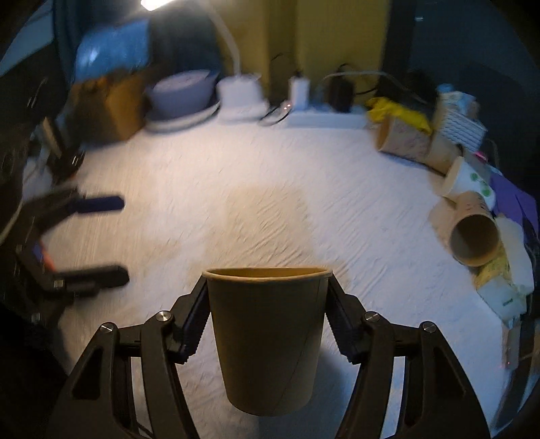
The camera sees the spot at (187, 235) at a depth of 21 centimeters.
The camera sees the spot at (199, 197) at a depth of 24 centimeters.
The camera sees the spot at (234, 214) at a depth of 23 centimeters.
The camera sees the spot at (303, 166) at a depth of 28 centimeters.
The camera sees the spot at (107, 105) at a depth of 26 centimeters.
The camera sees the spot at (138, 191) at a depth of 25 centimeters.
